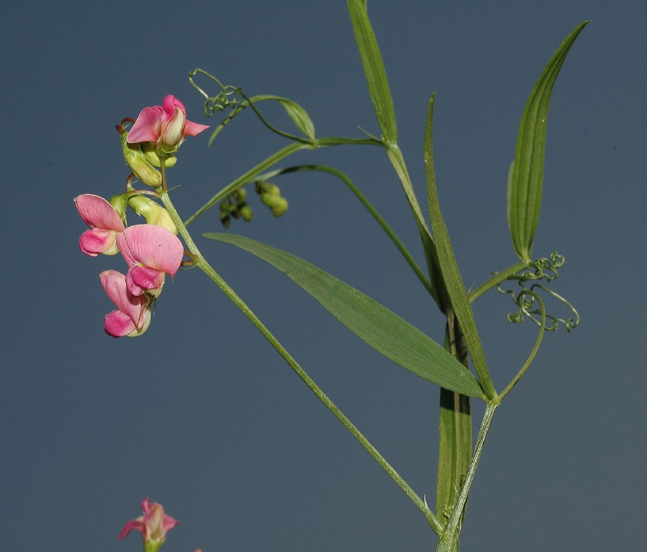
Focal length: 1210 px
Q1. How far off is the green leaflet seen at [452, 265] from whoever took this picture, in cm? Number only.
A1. 28

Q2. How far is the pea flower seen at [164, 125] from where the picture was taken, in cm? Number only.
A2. 27

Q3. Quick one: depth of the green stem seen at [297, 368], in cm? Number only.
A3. 28

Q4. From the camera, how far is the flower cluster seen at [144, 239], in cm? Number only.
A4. 26

